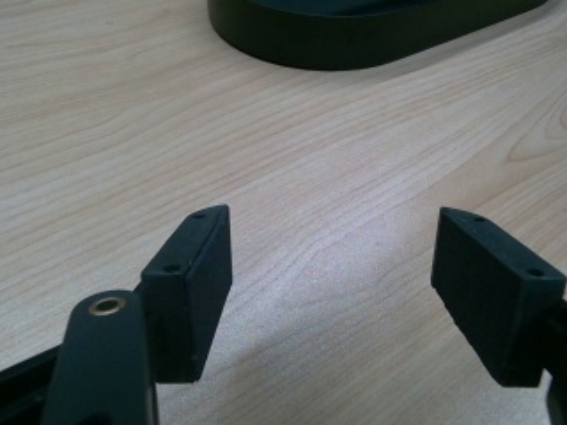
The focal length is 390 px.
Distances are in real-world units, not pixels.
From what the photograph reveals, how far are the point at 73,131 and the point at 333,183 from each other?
0.126 meters

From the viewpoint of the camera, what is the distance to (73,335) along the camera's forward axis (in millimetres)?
61

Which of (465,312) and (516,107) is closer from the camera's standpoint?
(465,312)

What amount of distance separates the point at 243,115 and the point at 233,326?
10.9 cm

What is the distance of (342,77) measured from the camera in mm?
217

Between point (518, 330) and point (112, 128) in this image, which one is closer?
point (518, 330)

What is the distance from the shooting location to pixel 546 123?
0.195 metres

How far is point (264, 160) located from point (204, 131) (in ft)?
0.115

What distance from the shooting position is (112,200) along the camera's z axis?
0.159 m

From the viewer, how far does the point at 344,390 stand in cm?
11.4

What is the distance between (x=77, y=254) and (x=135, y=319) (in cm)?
9.5

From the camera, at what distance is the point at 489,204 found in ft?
0.525

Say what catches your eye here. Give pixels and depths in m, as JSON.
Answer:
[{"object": "black oval tray", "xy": [364, 41], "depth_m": 0.210}]

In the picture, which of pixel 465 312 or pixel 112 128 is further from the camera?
pixel 112 128

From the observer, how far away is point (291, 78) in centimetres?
21.5

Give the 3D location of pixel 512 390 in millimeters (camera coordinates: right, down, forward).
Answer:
(70, 55, 114)

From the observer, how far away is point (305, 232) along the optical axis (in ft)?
0.493

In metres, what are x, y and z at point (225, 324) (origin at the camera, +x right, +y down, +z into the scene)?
(-0.019, 0.037, 0.127)
